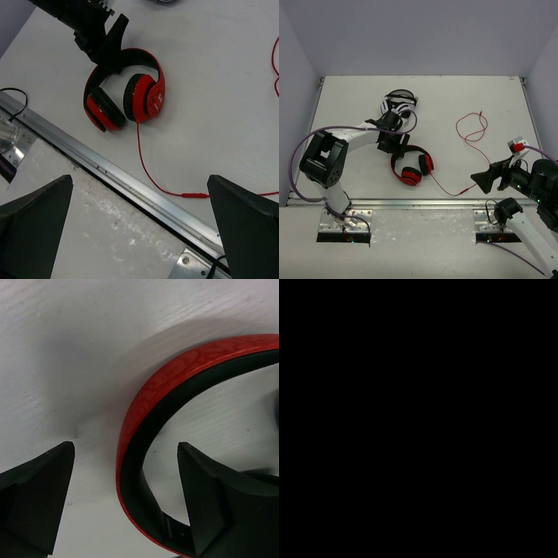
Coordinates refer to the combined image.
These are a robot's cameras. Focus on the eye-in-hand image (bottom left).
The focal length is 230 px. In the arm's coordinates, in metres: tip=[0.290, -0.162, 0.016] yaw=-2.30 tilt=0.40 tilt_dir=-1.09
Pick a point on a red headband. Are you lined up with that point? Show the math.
Red headband: pixel (179, 366)
Where the gripper would land: (125, 446)
Offset right in the picture ~ 0.030 m
Offset up in the picture ~ 0.054 m
Picture right, in the arm's axes = (cos(yaw), sin(yaw)) = (cos(-2.30), sin(-2.30)) = (-0.666, -0.746)
Picture up, in the arm's axes = (-sin(yaw), cos(yaw)) = (0.746, -0.666)
Move = offset right * picture right + offset up * picture up = 0.030 * (-0.666, -0.746) + 0.054 * (0.746, -0.666) = (0.020, -0.058) m
Target = tip + move = (0.290, -0.162) + (0.020, -0.058) = (0.310, -0.220) m
Length of the move = sqrt(0.020**2 + (-0.058)**2) = 0.061 m
Lined up (within 0.02 m)? 0.061 >= 0.02, so no
